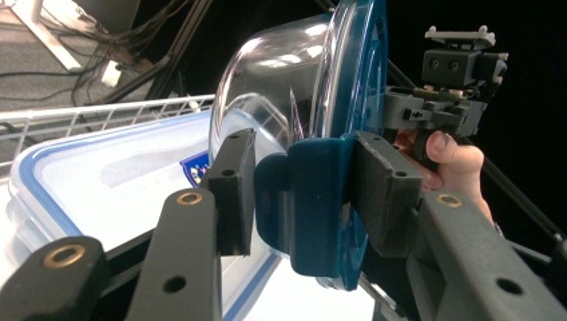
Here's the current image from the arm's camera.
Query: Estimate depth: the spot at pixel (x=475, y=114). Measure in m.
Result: 0.240 m, roughly.
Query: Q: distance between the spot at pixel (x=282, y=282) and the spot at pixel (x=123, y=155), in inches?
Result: Approximately 17.8 in.
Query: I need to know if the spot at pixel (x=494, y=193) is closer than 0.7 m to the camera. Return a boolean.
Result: false
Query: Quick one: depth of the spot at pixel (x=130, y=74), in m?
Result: Looks like 1.655 m.
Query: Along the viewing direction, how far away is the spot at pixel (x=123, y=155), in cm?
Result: That's 15.9 cm.
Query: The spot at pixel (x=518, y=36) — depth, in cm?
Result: Close to 97.2 cm.
